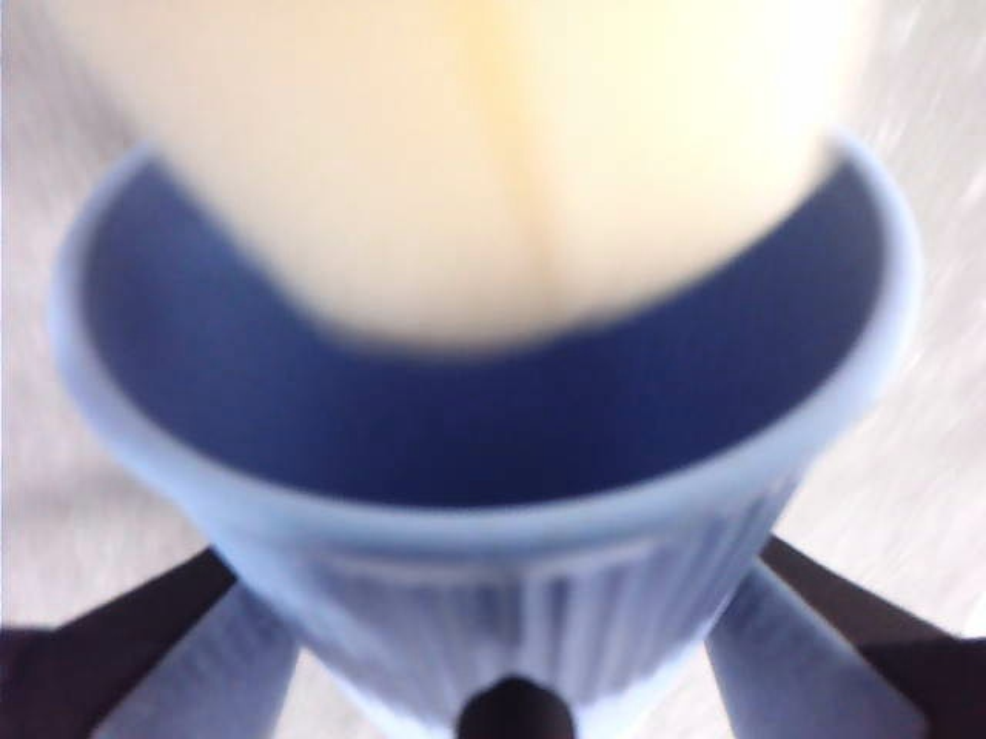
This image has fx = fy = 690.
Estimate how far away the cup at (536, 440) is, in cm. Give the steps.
Real span ≈ 6.2 cm
Edge pixels: (111, 450), (836, 434)
Apparent span = √((836 - 111)² + (450 - 434)²) = 725 px
Depth = focal length · real span / apparent span = 690 · 6.2 / 725 = 5.9 cm
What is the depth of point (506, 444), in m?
0.137
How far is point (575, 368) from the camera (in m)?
0.126
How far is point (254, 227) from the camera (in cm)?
10.4
